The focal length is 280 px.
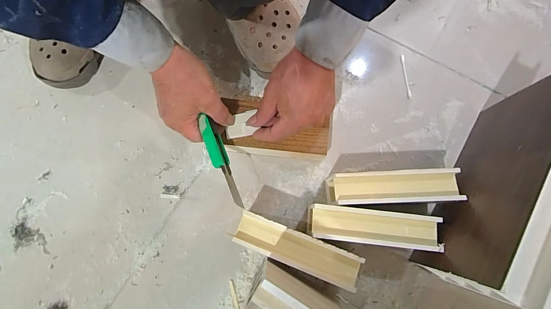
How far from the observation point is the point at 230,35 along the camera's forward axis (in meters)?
0.478

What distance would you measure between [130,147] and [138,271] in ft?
0.610

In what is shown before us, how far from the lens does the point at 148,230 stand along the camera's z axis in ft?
1.344

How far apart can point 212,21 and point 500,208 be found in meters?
0.485

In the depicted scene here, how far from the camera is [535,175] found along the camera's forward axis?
0.917 feet

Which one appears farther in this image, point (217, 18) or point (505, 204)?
point (217, 18)

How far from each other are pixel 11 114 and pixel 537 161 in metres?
0.707

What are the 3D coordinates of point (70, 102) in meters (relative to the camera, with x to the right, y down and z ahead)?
(-0.335, -0.084, 0.447)

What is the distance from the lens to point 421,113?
1.487ft

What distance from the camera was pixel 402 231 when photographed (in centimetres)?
36.1

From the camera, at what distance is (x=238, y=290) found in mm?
392

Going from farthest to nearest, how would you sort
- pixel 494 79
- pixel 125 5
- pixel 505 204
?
pixel 494 79, pixel 505 204, pixel 125 5

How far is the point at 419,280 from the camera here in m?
0.405

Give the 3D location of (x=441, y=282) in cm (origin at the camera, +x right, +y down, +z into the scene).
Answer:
(23.5, 18.2, 40.8)

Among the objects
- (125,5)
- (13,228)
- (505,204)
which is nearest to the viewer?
(125,5)

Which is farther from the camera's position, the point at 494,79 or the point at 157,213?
the point at 494,79

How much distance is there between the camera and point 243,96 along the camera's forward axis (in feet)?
1.500

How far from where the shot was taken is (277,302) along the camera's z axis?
253 millimetres

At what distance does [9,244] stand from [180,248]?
248 millimetres

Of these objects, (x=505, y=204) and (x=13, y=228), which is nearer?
(x=505, y=204)

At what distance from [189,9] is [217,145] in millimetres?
286

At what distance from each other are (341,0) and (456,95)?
295 millimetres

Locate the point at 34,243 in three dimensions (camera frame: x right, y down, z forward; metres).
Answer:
(-0.349, 0.129, 0.399)
